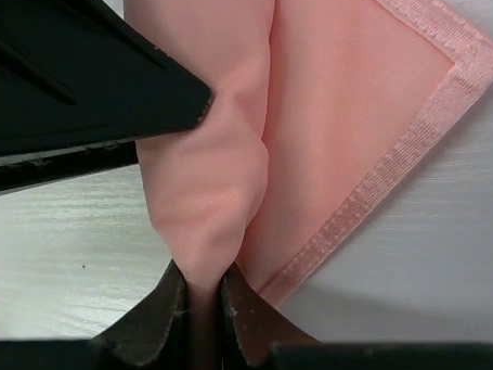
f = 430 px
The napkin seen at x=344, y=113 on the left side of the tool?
No
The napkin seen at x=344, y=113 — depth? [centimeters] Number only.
12.2
